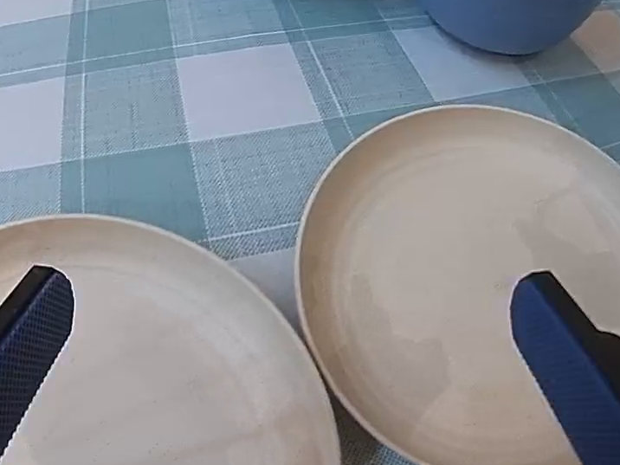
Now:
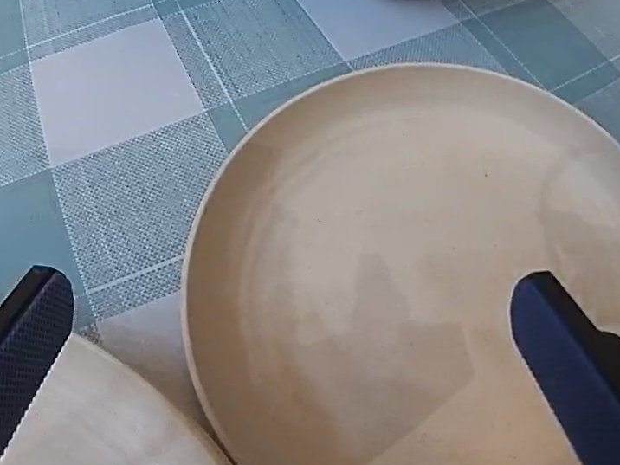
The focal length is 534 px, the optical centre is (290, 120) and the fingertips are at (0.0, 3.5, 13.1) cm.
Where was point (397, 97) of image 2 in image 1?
[475, 132]
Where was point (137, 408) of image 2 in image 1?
[243, 324]
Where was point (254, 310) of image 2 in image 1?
[341, 275]
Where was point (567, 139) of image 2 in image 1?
[604, 185]
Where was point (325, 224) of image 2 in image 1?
[403, 220]
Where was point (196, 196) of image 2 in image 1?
[309, 182]
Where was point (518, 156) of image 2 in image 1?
[564, 192]
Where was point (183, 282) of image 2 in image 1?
[294, 243]
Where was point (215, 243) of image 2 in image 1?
[320, 219]
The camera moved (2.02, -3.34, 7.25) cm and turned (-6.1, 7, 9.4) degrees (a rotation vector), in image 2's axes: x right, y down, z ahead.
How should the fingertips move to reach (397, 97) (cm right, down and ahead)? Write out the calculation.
Same point in image 1: (475, 132)
Lens distortion: small
With the camera's turn undone = (475, 132) rotated by (6.1, -7, -9.4) degrees = (401, 51)
Shift in y = 51 - 97 = -46 px
Pixels from centre = 51 - 120 = -69 px
Depth = (focal length * move down - pixels from centre * move ahead) / shift = (534 * (-3.34) - (-69) * 7.25) / (-46) = (-1783.56 - (-500.25)) / (-46) = -1283.31 / (-46) = 27.9 cm
Right of the camera = (x - centre x) * depth / focal length = (397 - 290) * 27.9 / 534 = 5.6 cm
Down from the camera = (y - centre y) * depth / focal length = (97 - 120) * 27.9 / 534 = -1.2 cm
Offset = (right, down, depth) - fingertips = (5.6, -1.2, 27.9) - (0.0, 3.5, 13.1) = (5.6, -4.7, 14.8) cm
If I closed now, would that point be between the fingertips? no
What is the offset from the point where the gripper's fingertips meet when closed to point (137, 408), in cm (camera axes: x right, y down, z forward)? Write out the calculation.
Same point in image 1: (243, 324)
Lens distortion: too large to triangulate
Depth: about 17.8 cm
Right of the camera: about -5.9 cm
Down from the camera: about 11.1 cm
Offset = (right, down, depth) - fingertips = (-5.9, 11.1, 17.8) - (0.0, 3.5, 13.1) = (-5.9, 7.6, 4.7) cm
If I closed now, would that point be between the fingertips? no
